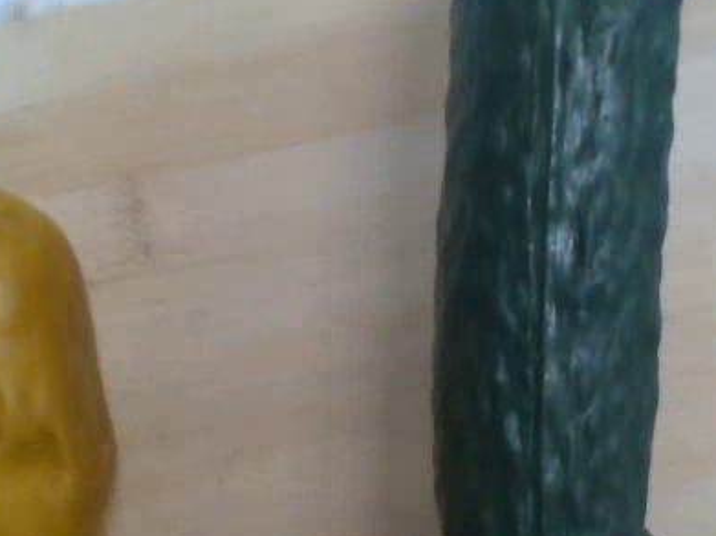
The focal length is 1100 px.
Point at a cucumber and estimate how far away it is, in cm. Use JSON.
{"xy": [561, 59], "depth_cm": 14.8}
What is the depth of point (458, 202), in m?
0.158
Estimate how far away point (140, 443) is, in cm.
26.4
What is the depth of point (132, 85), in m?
0.266
